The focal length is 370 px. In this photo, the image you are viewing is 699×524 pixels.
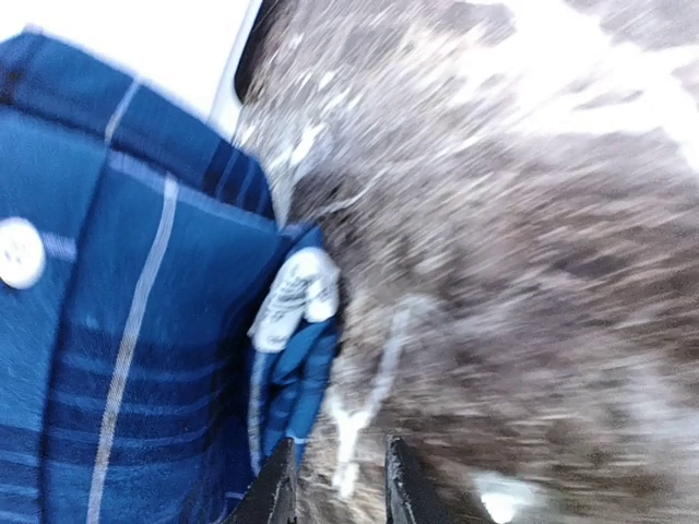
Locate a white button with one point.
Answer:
[16,252]

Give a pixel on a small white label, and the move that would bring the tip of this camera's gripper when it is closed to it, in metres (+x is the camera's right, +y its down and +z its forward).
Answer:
(294,297), offset (-0.014, -0.041, 0.019)

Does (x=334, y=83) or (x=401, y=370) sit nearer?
(x=401, y=370)

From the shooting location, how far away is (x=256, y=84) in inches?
9.43

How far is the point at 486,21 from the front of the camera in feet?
0.283

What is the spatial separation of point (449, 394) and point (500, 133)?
0.215 feet

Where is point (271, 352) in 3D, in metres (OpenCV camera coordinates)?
(-0.023, 0.030, 0.120)

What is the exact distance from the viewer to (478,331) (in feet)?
0.270

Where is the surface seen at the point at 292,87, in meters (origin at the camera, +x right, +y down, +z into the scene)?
(-0.026, -0.095, 0.187)

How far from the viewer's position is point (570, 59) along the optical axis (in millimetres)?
66

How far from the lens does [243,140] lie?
24.1 centimetres

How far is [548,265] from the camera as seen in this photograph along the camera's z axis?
0.229 ft

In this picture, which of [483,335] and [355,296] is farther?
[355,296]

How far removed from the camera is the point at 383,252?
11.3 centimetres

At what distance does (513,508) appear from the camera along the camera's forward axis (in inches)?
2.56

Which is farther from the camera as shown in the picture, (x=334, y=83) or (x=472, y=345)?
(x=334, y=83)

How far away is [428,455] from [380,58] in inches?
5.24

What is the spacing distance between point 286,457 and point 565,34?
12.2cm

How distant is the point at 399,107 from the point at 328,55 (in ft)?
0.231
